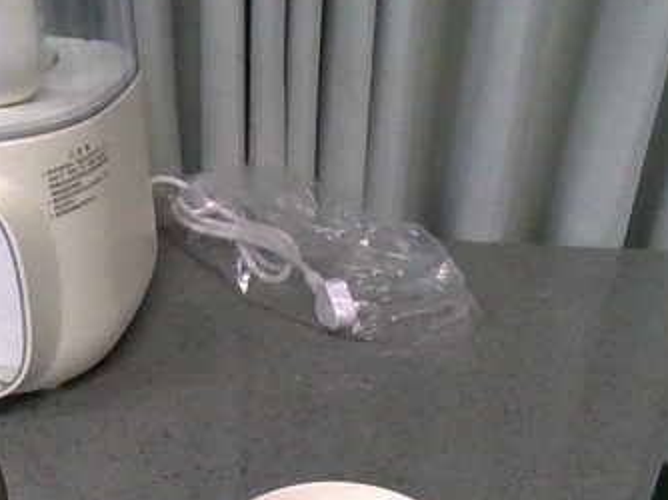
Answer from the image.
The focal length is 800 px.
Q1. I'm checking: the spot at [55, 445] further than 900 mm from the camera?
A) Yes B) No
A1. B) No

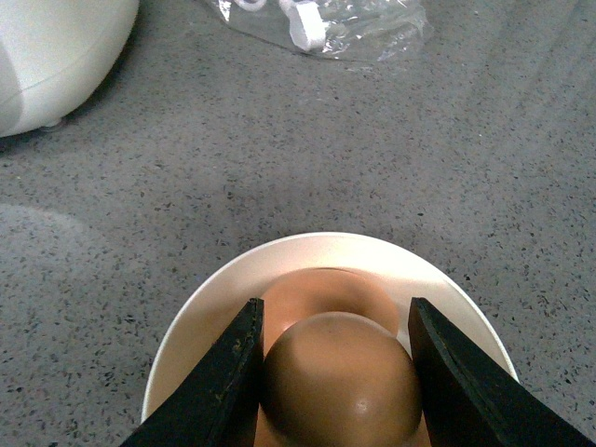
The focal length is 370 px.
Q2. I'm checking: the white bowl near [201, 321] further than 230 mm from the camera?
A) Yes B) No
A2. B) No

